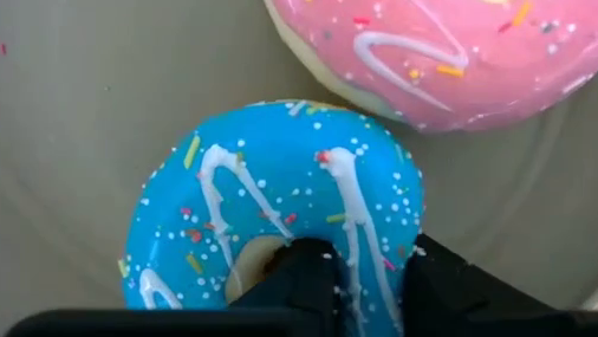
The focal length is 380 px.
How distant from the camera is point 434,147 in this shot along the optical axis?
0.344 ft

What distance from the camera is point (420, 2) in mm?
67

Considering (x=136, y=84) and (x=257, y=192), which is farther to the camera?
(x=136, y=84)

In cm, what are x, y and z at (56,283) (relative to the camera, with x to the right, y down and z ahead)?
(-6.9, 3.3, 11.4)

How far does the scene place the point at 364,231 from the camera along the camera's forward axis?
0.077 m

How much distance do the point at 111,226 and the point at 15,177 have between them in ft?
0.091

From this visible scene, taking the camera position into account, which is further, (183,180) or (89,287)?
(89,287)

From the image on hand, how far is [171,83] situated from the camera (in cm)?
10.4

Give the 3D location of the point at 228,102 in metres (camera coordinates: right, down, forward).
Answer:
(-0.019, -0.018, 0.106)

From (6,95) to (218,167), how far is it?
69 millimetres

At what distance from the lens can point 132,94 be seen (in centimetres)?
10.5

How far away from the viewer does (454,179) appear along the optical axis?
10.5 centimetres

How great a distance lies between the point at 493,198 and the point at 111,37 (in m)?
0.113

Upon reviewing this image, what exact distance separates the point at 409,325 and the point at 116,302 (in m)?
0.084

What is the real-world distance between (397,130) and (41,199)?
0.332 ft

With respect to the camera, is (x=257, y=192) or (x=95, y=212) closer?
(x=257, y=192)

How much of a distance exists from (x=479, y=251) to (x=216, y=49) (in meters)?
0.095

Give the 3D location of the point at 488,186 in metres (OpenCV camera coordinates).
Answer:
(0.054, 0.005, 0.106)

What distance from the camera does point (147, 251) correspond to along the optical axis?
8.2 centimetres

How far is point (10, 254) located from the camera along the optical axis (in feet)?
0.368

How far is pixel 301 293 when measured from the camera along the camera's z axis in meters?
0.063
